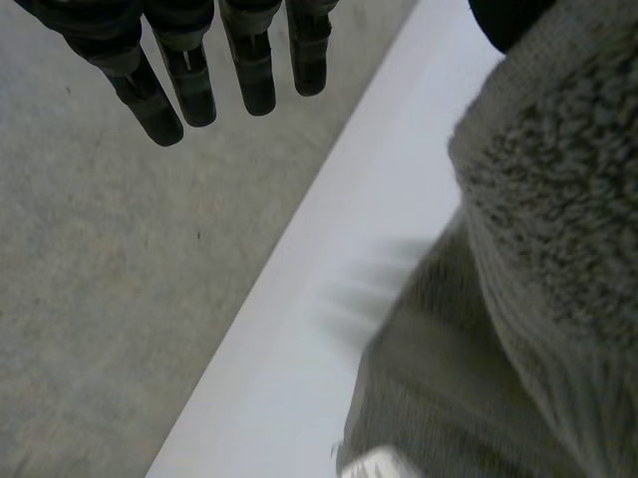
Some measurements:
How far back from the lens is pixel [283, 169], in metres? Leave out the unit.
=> 0.57
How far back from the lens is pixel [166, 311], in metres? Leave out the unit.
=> 0.51
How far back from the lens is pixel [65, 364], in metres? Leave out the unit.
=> 0.47
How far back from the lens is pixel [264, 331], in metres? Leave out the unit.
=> 0.43
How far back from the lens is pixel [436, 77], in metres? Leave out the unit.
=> 0.41
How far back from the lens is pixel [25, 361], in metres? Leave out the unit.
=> 0.45
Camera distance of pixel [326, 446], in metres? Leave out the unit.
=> 0.24
